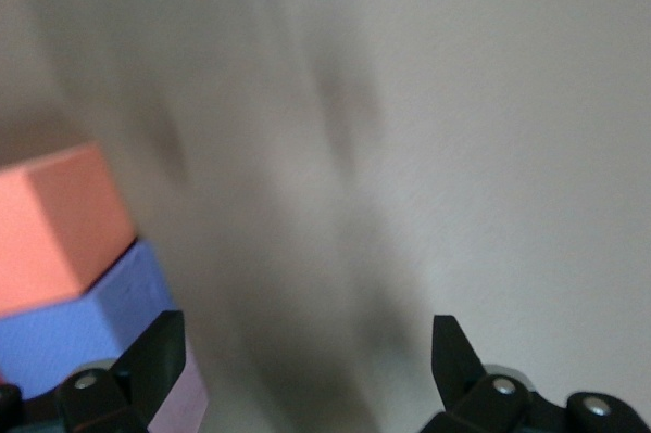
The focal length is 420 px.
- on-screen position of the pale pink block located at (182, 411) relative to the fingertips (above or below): Below.
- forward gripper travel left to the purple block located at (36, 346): 2.8 centimetres.
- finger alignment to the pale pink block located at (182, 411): Left: 7.8 centimetres / down: 7.9 centimetres.
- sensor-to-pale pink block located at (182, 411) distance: 23.9 centimetres.
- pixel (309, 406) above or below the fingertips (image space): Below.
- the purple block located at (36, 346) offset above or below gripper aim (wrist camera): Down: 1.9 centimetres.
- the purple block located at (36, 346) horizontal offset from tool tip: Left: 12.9 centimetres.
